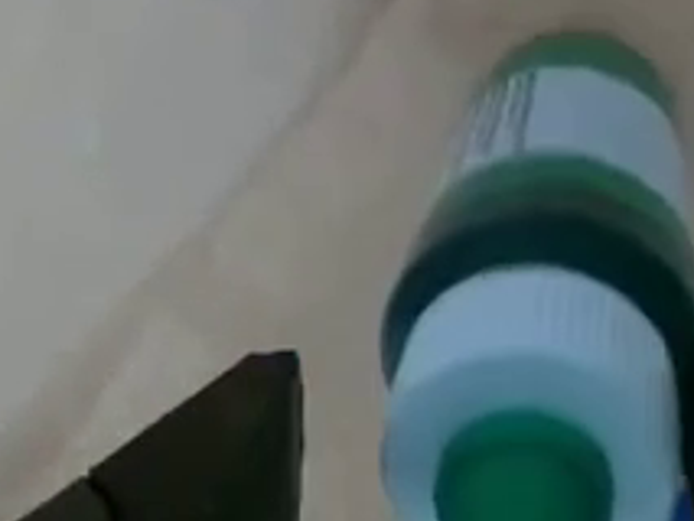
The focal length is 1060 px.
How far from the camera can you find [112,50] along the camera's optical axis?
0.189 m

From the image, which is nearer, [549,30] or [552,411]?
[552,411]

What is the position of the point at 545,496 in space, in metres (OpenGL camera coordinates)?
(0.016, -0.019, -0.086)

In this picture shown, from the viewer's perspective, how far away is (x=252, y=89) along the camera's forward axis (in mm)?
187

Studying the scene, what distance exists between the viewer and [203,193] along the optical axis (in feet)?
0.652

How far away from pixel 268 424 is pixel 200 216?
0.118 metres

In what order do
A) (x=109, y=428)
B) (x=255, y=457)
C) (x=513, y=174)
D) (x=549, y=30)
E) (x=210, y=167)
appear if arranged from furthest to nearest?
1. (x=109, y=428)
2. (x=210, y=167)
3. (x=549, y=30)
4. (x=513, y=174)
5. (x=255, y=457)

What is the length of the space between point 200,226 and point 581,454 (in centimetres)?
12.5

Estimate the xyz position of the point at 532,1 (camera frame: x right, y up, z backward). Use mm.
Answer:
(30, 42, -169)

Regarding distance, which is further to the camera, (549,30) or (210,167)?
(210,167)

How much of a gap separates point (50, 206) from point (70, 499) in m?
0.142

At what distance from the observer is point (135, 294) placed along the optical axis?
0.213 metres

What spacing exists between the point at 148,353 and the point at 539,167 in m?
0.124

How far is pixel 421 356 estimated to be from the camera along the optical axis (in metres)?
0.097

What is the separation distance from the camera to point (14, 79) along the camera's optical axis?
19.6 centimetres

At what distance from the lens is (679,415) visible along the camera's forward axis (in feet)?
0.350

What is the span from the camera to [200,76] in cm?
18.8

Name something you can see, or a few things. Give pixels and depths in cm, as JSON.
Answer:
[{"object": "green food coloring bottle", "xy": [535, 346], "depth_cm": 9.2}]
